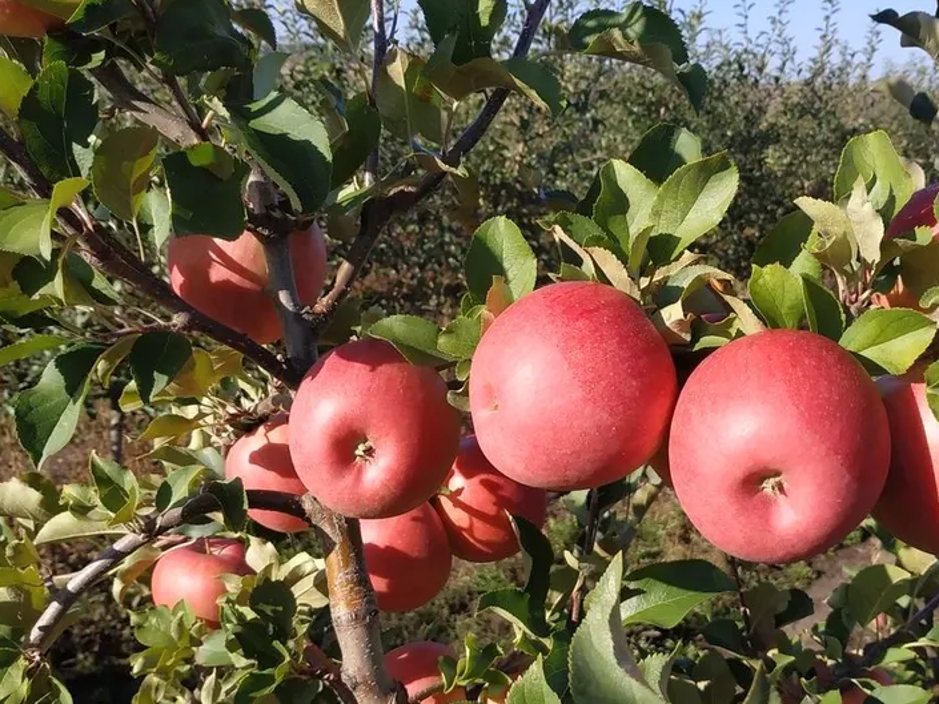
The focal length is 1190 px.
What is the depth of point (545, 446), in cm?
43.3
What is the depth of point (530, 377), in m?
0.425
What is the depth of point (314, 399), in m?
0.511
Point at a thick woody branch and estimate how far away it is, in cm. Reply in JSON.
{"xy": [99, 237], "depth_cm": 47.1}
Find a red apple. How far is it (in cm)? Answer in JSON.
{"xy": [778, 447], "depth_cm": 40.6}
